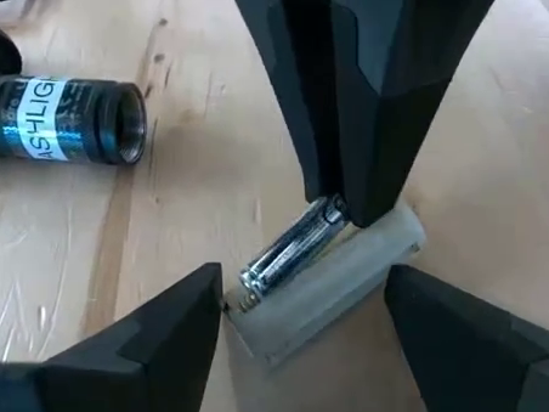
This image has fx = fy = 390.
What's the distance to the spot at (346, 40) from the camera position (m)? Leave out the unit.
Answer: 0.075
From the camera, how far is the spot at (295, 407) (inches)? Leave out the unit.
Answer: 3.8
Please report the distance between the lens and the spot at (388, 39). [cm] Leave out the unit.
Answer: 6.9
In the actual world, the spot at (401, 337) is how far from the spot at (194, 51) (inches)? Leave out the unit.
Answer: 5.6
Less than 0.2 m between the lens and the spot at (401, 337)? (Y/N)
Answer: Y
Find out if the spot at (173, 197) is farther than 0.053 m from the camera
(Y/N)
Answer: Y
